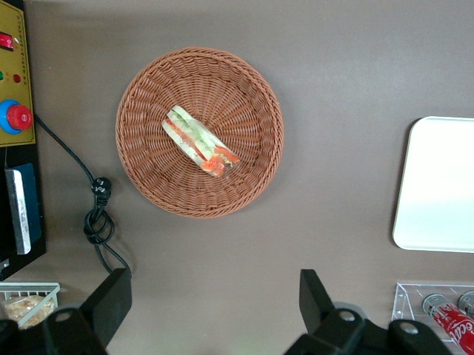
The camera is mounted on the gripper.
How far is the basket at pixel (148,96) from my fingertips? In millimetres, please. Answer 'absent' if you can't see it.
434mm
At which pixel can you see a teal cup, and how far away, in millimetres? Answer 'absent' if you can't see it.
absent
